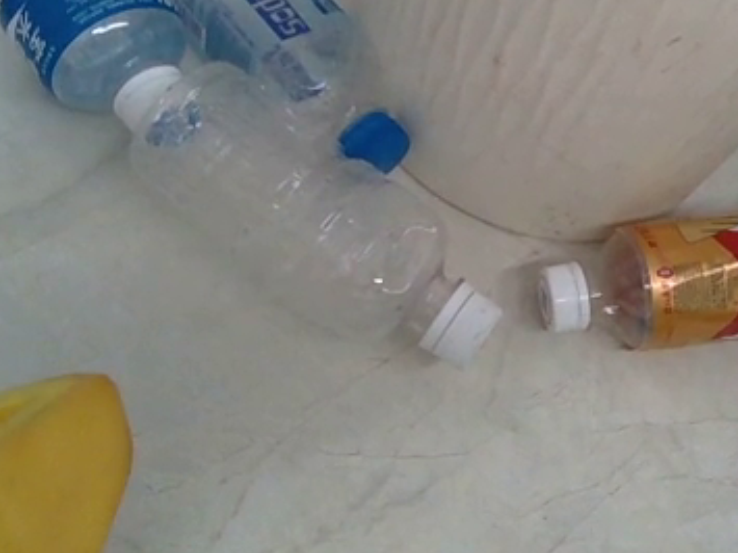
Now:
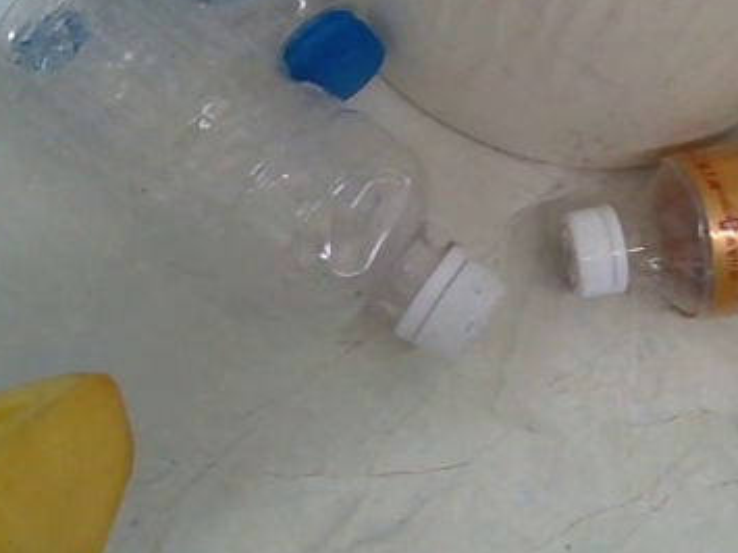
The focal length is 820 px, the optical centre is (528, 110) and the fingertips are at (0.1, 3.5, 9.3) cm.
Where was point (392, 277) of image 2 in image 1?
[419, 303]
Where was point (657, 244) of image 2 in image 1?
[610, 294]
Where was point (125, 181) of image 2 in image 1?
[225, 227]
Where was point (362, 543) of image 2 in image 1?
[391, 505]
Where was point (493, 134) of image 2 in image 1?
[488, 210]
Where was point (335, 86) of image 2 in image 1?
[378, 164]
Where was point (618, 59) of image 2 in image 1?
[583, 149]
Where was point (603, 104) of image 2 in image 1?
[571, 185]
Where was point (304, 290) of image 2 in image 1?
[359, 305]
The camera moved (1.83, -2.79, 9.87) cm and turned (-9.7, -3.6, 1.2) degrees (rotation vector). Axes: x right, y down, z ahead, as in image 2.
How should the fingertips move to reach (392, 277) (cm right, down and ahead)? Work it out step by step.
In image 1: (419, 303)
Lens distortion: small
Without the rotation = (419, 303) rotated by (9.7, 3.6, -1.2) degrees = (476, 162)
Shift in y = 162 - 277 = -115 px
Pixels from centre = 162 - 110 = 52 px
Depth = (focal length * move down - pixels from centre * move ahead) / shift = (820 * (-2.79) - 52 * 9.87) / (-115) = (-2287.8 - 513.24) / (-115) = -2801.04 / (-115) = 24.4 cm
Right of the camera = (x - centre x) * depth / focal length = (392 - 528) * 24.4 / 820 = -4.0 cm
Down from the camera = (y - centre y) * depth / focal length = (277 - 110) * 24.4 / 820 = 5.0 cm
From the fingertips = (right, down, depth) - fingertips = (-4.0, 5.0, 24.4) - (0.1, 3.5, 9.3) = (-4.1, 1.5, 15.1) cm
Would closing now pinch that exact spot? no
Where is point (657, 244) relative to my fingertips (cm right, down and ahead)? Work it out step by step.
In image 1: (610, 294)
Lens distortion: small
Without the rotation = (610, 294) rotated by (9.7, 3.6, -1.2) degrees = (662, 151)
Shift in y = 151 - 244 = -93 px
Pixels from centre = 151 - 110 = 41 px
Depth = (focal length * move down - pixels from centre * move ahead) / shift = (820 * (-2.79) - 41 * 9.87) / (-93) = (-2287.8 - 404.67) / (-93) = -2692.47 / (-93) = 29.0 cm
Right of the camera = (x - centre x) * depth / focal length = (657 - 528) * 29.0 / 820 = 4.6 cm
Down from the camera = (y - centre y) * depth / focal length = (244 - 110) * 29.0 / 820 = 4.7 cm
From the fingertips = (right, down, depth) - fingertips = (4.6, 4.7, 29.0) - (0.1, 3.5, 9.3) = (4.5, 1.2, 19.7) cm
Would closing now pinch that exact spot? no
